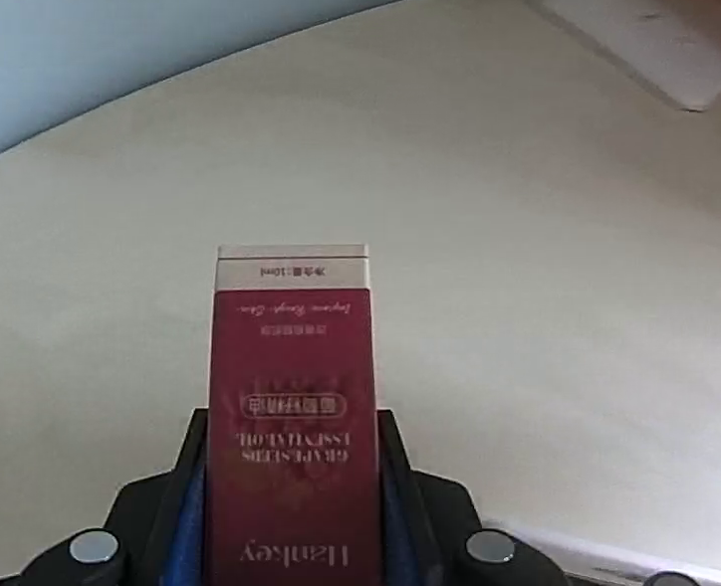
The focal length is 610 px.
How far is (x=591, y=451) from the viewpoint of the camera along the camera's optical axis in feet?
0.679

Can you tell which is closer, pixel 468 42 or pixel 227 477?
pixel 227 477

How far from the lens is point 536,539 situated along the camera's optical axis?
0.186m

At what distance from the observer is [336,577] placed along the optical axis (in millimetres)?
89

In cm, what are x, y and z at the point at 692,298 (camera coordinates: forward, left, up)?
(25.7, -15.5, -0.3)

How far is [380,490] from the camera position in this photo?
3.78 inches

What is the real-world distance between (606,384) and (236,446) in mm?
174

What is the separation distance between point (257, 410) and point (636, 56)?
15.52 inches

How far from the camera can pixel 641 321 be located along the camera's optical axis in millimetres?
245

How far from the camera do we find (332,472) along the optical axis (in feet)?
0.312

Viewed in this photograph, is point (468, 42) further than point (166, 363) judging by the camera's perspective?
Yes

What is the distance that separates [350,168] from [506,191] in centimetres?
7.3

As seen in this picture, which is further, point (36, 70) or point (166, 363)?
point (36, 70)

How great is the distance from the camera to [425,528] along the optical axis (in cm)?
8.3

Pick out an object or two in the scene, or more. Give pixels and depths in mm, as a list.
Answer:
- maroon carton [293, 454]: 96 mm
- tabletop [490, 225]: 263 mm

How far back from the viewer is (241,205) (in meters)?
0.250

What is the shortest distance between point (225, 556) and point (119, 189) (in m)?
0.197

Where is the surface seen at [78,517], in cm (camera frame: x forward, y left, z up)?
(16.9, 8.7, -7.1)
